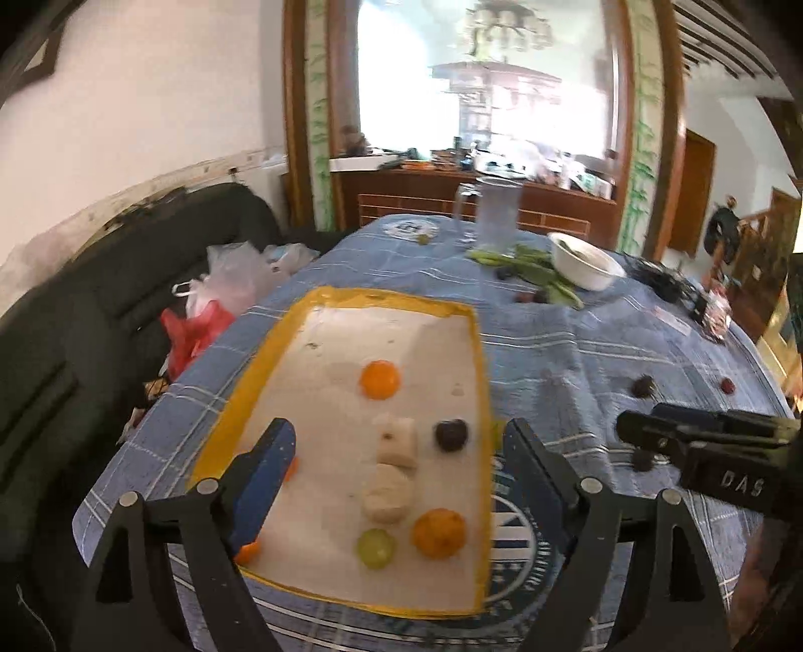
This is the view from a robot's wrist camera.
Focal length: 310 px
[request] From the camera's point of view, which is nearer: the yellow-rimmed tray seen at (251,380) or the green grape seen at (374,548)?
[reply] the green grape
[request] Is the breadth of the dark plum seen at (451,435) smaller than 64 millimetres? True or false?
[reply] true
